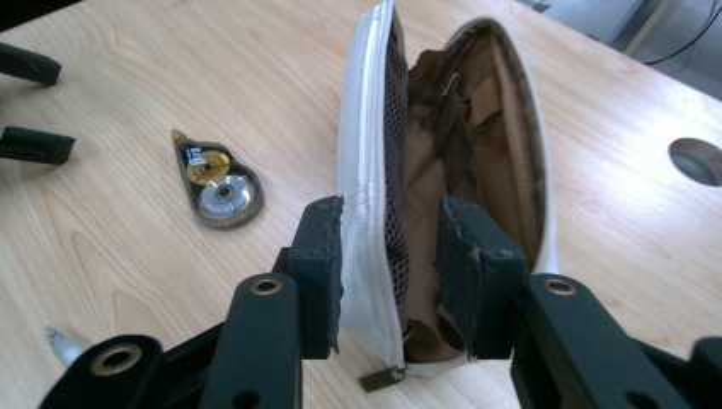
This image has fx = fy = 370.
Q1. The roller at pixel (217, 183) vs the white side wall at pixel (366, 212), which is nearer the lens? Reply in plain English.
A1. Between the roller at pixel (217, 183) and the white side wall at pixel (366, 212), the one more in the foreground is the white side wall.

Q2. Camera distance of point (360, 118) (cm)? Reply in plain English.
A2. From the lens, point (360, 118) is about 16.4 cm away.

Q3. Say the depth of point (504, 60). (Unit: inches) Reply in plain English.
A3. From where the picture was taken, point (504, 60) is about 8.0 in away.

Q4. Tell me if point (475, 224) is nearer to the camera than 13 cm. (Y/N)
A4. Y

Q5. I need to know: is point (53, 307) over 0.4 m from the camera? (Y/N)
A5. N

